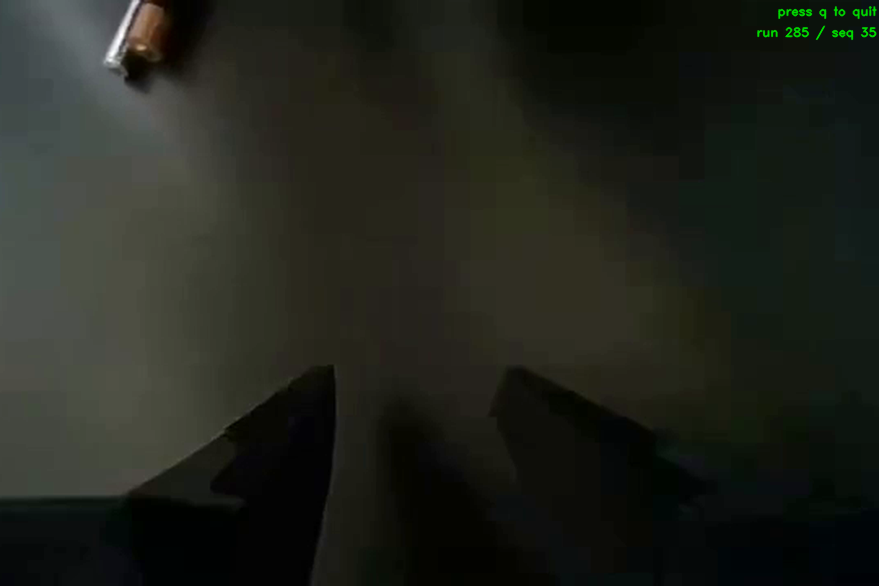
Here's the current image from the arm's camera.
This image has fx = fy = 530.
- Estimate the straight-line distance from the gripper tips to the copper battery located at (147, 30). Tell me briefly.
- 180 mm.
